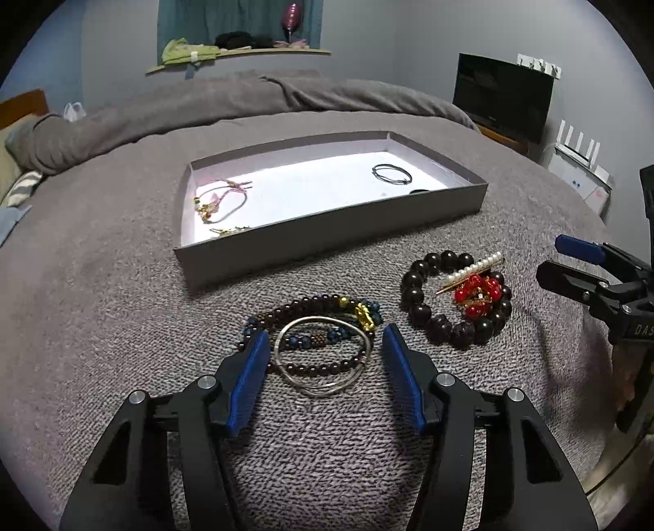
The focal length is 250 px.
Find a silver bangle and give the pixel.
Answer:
[322,357]

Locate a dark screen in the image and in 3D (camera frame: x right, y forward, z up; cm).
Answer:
(501, 96), at (102.4, 93.9, 102.1)

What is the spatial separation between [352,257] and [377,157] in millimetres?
221

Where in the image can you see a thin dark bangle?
(392, 173)

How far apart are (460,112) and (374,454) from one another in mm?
1101

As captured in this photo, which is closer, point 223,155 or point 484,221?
point 484,221

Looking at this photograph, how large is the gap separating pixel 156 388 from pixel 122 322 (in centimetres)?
6.7

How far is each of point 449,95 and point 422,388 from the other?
2.019 meters

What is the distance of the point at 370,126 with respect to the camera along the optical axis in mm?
514

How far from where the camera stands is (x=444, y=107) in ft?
2.415

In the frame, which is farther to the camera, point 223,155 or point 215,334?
point 223,155

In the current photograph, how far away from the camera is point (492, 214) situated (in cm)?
23.5

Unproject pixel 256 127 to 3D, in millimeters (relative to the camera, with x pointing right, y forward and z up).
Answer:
(-158, 484, 319)

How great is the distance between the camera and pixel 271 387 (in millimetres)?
107

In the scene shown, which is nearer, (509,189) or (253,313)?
(253,313)

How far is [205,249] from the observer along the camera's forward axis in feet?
0.450

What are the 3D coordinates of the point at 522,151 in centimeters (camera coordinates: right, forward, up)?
(116.1, 103.6, 70.4)

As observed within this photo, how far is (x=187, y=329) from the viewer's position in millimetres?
130

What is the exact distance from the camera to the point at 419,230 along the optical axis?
208 mm

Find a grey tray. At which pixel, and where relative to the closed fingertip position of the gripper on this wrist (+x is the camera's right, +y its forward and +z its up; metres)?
[327,228], offset (0.000, 0.035, 0.062)

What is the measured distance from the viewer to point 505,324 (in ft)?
0.433

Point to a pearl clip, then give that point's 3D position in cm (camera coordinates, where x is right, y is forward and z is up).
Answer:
(475, 267), at (10.5, 15.6, 0.2)

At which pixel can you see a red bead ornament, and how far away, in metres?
[478, 297], 0.141 metres
